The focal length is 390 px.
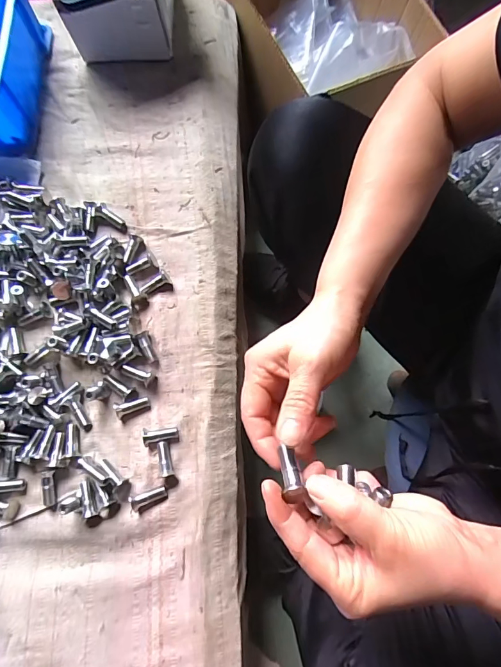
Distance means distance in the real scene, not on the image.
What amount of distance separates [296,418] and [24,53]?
22.83 inches

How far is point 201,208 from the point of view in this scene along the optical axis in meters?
0.467

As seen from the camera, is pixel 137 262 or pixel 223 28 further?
pixel 223 28

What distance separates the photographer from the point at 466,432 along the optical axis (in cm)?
38.1

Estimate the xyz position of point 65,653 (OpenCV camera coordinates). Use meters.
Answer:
(-0.175, 0.303, 0.366)

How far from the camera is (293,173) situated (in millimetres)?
363

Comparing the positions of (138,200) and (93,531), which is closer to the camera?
(93,531)

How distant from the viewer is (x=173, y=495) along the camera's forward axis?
1.285 feet

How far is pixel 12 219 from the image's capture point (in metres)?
0.464

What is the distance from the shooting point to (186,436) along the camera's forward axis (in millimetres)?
406

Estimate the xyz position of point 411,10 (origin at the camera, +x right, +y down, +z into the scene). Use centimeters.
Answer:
(23.6, -47.4, 56.7)

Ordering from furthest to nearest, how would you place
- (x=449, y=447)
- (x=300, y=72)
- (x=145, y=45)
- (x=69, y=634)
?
1. (x=300, y=72)
2. (x=145, y=45)
3. (x=449, y=447)
4. (x=69, y=634)

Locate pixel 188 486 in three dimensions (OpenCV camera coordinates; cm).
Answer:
(-6.3, 15.5, 39.3)

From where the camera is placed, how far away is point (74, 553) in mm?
392

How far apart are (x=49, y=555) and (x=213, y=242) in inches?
14.83

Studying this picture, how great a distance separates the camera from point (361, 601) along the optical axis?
8.14 inches

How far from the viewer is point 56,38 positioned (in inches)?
21.00

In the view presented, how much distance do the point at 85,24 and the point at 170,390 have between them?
44.5cm

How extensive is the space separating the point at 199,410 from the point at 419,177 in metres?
0.294

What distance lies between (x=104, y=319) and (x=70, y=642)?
31.4 cm

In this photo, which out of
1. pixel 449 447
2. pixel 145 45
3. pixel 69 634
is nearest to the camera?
pixel 69 634

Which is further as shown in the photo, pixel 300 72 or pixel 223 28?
pixel 300 72

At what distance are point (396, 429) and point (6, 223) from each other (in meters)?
0.568
